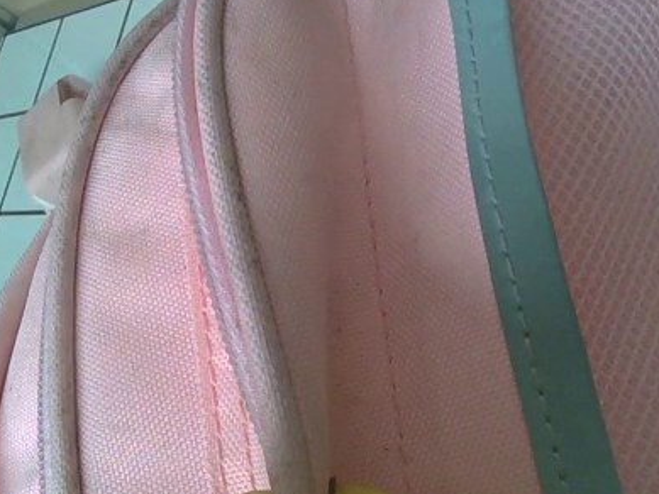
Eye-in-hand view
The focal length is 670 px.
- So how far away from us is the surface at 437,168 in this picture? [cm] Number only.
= 13
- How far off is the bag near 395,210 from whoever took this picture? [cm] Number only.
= 13
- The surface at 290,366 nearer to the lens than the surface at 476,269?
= Yes
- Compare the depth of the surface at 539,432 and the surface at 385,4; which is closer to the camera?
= surface at 539,432
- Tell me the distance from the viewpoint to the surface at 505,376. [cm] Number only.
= 12
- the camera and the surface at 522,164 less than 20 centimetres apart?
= Yes
